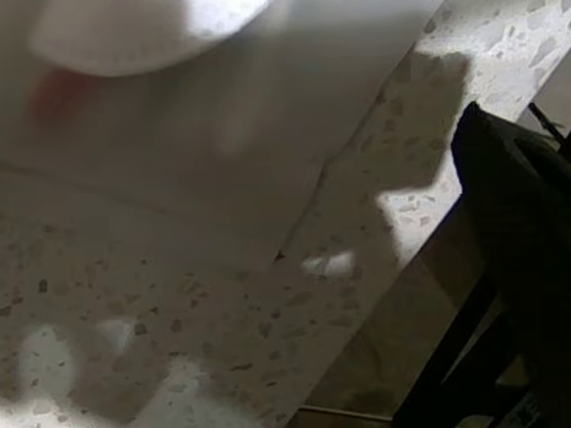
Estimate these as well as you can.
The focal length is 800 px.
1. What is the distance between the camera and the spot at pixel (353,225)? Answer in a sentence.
The spot at pixel (353,225) has a depth from the camera of 16.3cm.
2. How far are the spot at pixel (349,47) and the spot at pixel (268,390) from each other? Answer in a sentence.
The direct distance between the spot at pixel (349,47) and the spot at pixel (268,390) works out to 8.8cm.
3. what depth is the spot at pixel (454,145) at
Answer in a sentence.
Seen from the camera, the spot at pixel (454,145) lies at a depth of 14.3cm.
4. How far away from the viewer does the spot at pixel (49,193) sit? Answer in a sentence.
The distance between the lens and the spot at pixel (49,193) is 13.5cm.
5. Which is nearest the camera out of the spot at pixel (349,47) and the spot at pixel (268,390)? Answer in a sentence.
The spot at pixel (349,47) and the spot at pixel (268,390) differ in depth, and the closer of them is the spot at pixel (349,47).
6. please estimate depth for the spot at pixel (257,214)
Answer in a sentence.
The spot at pixel (257,214) lies at roughly 15.2cm from the camera.
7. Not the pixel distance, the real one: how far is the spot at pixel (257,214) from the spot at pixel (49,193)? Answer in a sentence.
The distance separating the spot at pixel (257,214) and the spot at pixel (49,193) is roughly 3.9cm.
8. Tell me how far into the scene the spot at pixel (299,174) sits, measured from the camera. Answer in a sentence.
As far as I can tell, the spot at pixel (299,174) is 14.9cm from the camera.
